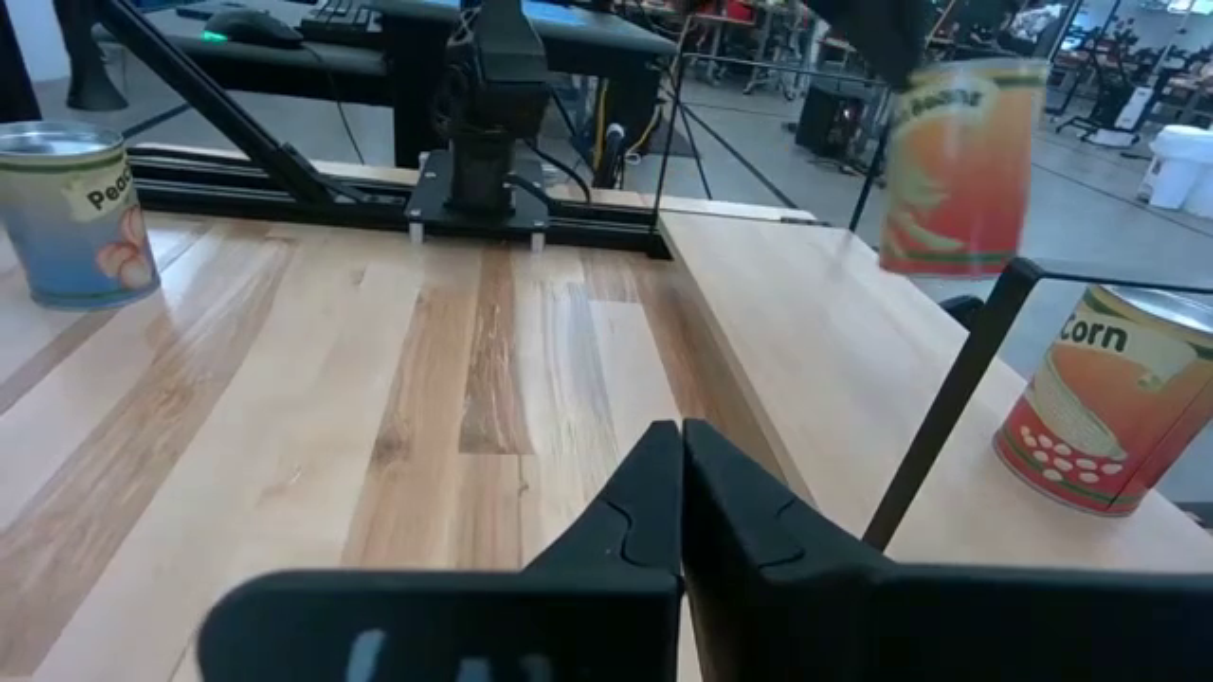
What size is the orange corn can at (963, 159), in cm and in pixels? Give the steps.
Real size: about 9.9 cm
Edge pixels: (953, 274), (972, 60)
Size in pixels = sqrt((972 - 953)^2 + (274 - 60)^2) = 215 px
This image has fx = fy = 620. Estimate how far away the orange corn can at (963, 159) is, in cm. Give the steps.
Depth = focal length * real size / size in pixels = 620 * 9.9 / 215 = 28.5 cm
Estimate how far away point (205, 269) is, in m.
0.448
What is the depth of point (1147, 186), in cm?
411.8
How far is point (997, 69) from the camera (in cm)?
27.8
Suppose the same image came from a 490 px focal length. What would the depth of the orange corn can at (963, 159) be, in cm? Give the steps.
Depth = focal length * real size / size in pixels = 490 * 9.9 / 215 = 22.6 cm
